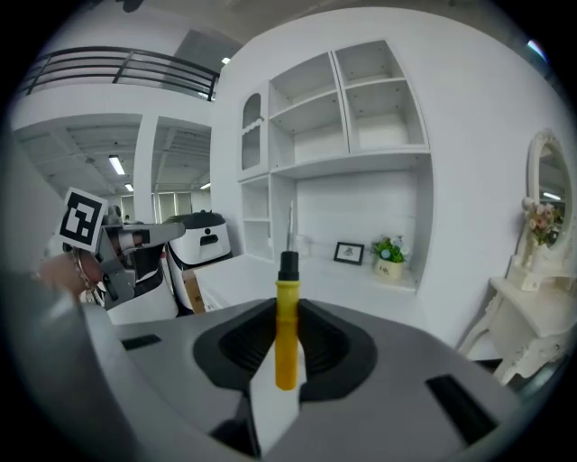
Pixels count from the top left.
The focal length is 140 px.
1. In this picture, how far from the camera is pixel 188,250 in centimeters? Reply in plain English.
The picture puts pixel 188,250 at a depth of 92.8 cm.
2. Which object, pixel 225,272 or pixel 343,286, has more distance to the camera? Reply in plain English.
Between pixel 225,272 and pixel 343,286, the object deeper in the scene is pixel 225,272.
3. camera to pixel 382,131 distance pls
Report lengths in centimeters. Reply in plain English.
Pixel 382,131 sits 51.8 cm from the camera.
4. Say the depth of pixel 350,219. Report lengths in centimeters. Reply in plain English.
The distance from the camera to pixel 350,219 is 71.4 cm.
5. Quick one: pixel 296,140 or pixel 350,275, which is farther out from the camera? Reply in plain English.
From the camera's viewpoint, the farther of pixel 350,275 and pixel 296,140 is pixel 296,140.
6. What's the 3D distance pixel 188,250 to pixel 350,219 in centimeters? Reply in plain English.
distance from pixel 188,250 to pixel 350,219 is roughly 118.0 cm
